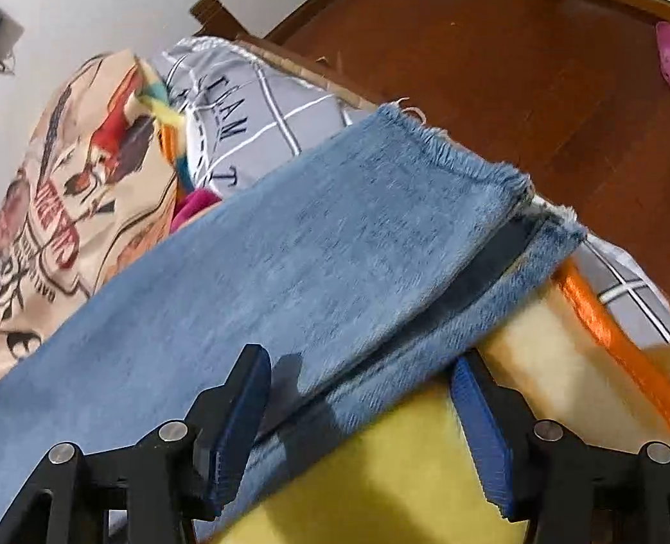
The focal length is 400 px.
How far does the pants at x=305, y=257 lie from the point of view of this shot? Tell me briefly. Somewhere near 15.3cm.
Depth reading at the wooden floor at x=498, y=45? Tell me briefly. I'd estimate 84.8cm.
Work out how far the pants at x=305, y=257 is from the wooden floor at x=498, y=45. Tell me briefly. ~100.8cm
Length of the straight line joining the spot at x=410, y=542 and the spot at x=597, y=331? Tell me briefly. The distance is about 8.2cm.
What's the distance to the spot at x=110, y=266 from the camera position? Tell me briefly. 31.9cm, roughly.
